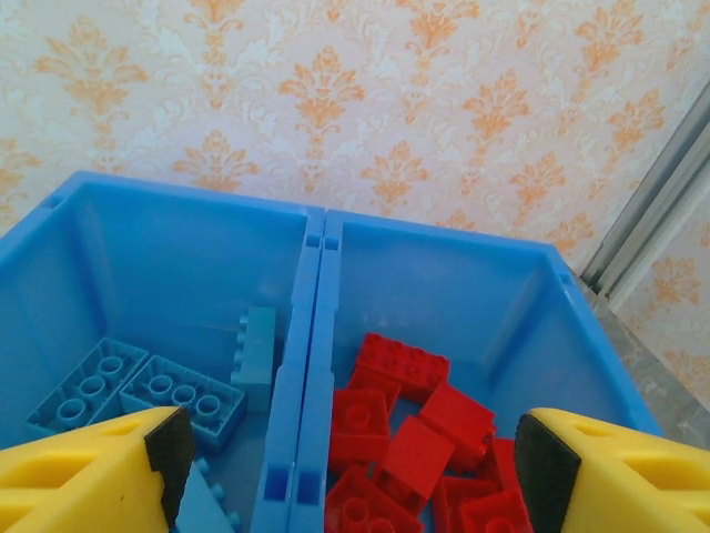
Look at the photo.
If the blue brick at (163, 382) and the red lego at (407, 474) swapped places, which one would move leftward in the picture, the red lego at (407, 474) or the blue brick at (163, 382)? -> the red lego
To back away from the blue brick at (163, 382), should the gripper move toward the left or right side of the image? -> right
